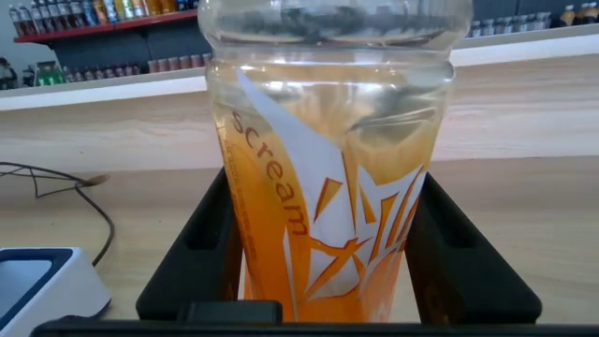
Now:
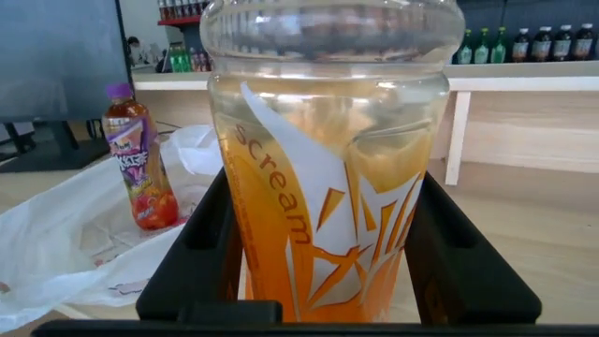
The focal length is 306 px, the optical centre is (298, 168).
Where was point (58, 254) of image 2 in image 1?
out of view
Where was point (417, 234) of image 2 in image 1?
on the gripper
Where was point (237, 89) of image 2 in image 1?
moved
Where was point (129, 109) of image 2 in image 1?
out of view
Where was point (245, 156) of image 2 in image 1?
moved
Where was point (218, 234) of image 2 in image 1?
on the gripper
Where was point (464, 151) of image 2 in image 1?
hidden
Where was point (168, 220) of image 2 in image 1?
out of view
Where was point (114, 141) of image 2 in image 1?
out of view
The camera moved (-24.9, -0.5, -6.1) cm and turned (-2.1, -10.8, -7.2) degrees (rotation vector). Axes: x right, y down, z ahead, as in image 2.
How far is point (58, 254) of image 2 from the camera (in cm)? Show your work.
Same point in image 1: out of view, so can't triangulate
Estimated depth ~ 40.2 cm
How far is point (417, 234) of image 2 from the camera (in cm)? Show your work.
Same point in image 1: it moves with the camera, so can't triangulate
Estimated depth ~ 9.5 cm
